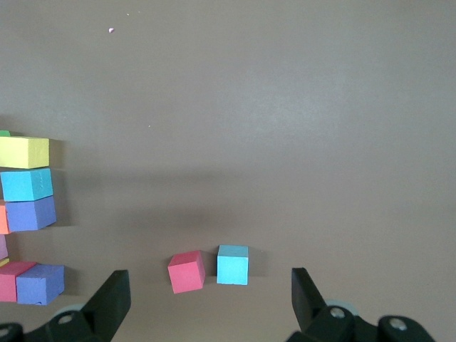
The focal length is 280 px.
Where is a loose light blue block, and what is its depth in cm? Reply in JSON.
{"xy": [233, 264], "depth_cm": 54.6}
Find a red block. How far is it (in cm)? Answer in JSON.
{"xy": [187, 271], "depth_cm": 54.9}
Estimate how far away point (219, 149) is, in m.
0.571
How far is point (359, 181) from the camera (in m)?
0.570
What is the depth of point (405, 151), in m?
0.558
